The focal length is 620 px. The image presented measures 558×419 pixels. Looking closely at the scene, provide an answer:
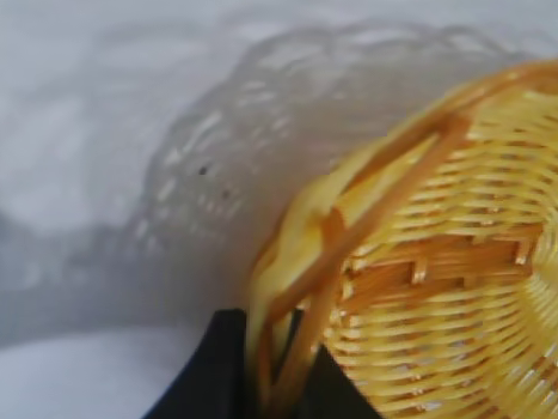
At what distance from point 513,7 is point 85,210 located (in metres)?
0.155

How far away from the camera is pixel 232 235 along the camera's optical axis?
0.159 metres

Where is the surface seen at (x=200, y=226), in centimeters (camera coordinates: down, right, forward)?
(0.4, -2.0, 15.3)

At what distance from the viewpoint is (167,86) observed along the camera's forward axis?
13.9 cm

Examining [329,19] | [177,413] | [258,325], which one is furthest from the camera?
[329,19]

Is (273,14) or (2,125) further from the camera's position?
(273,14)

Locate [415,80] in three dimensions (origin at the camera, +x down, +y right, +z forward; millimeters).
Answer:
(-39, 41, 188)

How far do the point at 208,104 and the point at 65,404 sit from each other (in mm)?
77

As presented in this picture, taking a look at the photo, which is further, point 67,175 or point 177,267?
point 177,267

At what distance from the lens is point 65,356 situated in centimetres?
13.8

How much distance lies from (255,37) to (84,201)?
0.057 metres

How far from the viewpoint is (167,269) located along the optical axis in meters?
0.150

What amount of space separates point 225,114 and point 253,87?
0.034 feet

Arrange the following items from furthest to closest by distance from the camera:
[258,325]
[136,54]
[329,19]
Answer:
[329,19] > [136,54] > [258,325]

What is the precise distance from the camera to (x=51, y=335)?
0.135 m

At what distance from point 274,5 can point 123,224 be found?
0.064 meters

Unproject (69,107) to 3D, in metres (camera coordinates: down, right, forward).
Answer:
(-0.021, -0.043, 0.127)

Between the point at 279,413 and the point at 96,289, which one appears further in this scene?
the point at 96,289

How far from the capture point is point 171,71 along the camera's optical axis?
0.139 metres

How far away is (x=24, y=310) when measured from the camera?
0.130 meters

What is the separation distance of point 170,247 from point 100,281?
0.018m

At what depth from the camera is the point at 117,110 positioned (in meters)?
0.133

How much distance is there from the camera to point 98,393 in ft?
0.476
